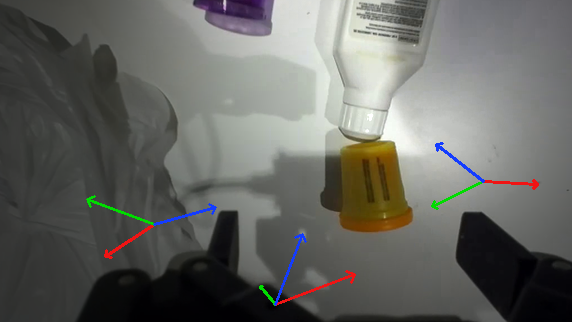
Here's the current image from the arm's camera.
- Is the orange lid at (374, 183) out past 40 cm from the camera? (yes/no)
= no
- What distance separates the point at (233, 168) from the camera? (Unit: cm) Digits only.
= 31.6
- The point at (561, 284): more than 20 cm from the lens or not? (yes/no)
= no
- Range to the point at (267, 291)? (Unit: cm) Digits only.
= 9.6
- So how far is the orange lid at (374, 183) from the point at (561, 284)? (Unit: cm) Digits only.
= 17.1
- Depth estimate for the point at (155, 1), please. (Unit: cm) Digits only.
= 28.2
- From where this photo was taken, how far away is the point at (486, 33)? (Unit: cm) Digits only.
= 28.8
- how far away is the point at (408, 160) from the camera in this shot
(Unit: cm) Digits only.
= 31.4
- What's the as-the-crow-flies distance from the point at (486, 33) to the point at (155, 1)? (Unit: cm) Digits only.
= 22.8
